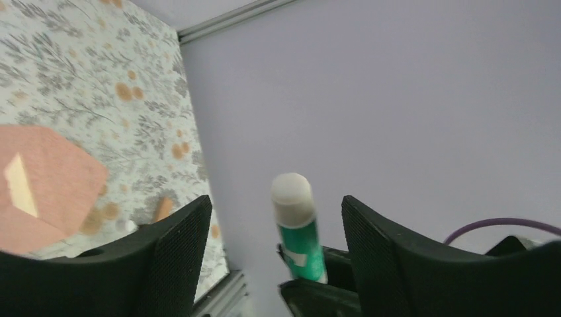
What depth does the camera see the spot at (436, 140) at (centimetres)? Round it. Answer in a sentence. -> From the lens, the spot at (436, 140) is about 72 centimeters away.
dist the spot at (436, 140) to the spot at (405, 298) (centimetres)? Round it. Answer in a sentence. -> Going straight from the spot at (436, 140) to the spot at (405, 298) covers 74 centimeters.
How far is the spot at (447, 191) located from the spot at (414, 193) (centimetres)? Round it. Answer in a sentence. -> The real-world distance between the spot at (447, 191) and the spot at (414, 193) is approximately 8 centimeters.
Which is the far one, the spot at (17, 53) or the spot at (470, 71)? Answer in a sentence. -> Comparing the spot at (470, 71) and the spot at (17, 53), the more distant object is the spot at (470, 71).
In terms of distance to the camera, which is greater: the spot at (405, 298) or the spot at (414, 193)? Answer in a sentence. -> Given the spot at (405, 298) and the spot at (414, 193), the farther one from the lens is the spot at (414, 193).
Does the spot at (80, 39) or the spot at (447, 191) sit farther from the camera? Answer in a sentence. -> Measured from the camera, the farther of the spot at (80, 39) and the spot at (447, 191) is the spot at (447, 191).
Estimate how far the spot at (470, 71) lies from the spot at (17, 53) in the physical scene. Answer in centimetres. Round it. Answer in a sentence. -> The direct distance between the spot at (17, 53) and the spot at (470, 71) works out to 89 centimeters.
